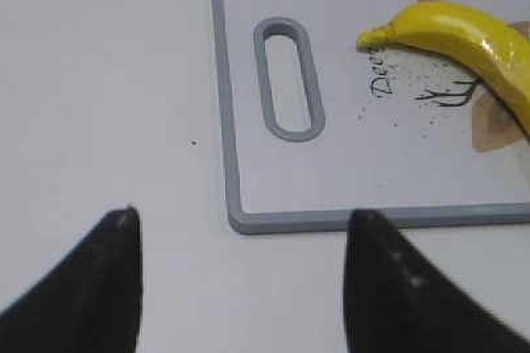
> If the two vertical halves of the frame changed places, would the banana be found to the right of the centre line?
No.
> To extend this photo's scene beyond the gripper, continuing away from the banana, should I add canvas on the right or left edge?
Left.
